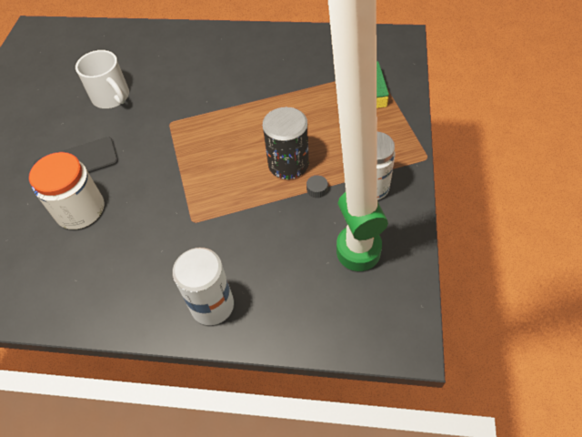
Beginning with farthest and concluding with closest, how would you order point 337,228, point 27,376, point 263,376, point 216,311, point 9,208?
point 263,376
point 9,208
point 337,228
point 216,311
point 27,376

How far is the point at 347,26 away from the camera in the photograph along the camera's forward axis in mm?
457

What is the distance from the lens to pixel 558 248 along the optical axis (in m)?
1.675

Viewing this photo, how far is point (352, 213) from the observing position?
0.720 m

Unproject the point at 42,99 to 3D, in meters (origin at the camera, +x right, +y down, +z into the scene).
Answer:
(-0.511, -0.244, 1.080)

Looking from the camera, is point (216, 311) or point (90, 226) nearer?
point (216, 311)

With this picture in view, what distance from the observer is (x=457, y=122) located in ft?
6.555

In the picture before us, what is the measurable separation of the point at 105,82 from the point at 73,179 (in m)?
0.277

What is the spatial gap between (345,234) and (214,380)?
0.859 metres

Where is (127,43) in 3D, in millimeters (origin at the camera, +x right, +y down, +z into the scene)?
(-363, -389, 1168)

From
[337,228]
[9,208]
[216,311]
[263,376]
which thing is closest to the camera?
[216,311]

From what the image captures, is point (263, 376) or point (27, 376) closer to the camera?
point (27, 376)

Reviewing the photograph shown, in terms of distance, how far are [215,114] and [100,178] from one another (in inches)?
9.87

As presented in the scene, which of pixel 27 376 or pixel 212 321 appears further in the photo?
pixel 212 321

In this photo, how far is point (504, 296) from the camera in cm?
159.3

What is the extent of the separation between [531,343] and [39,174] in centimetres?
135.2

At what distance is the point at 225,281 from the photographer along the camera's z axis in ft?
2.405

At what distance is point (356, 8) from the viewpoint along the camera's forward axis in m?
0.441

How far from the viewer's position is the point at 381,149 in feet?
2.662

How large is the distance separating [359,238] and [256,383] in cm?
88.2

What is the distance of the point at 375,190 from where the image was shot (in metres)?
0.680

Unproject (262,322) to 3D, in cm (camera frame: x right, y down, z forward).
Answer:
(-4.3, 15.5, 78.2)

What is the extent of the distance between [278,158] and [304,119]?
0.256 ft
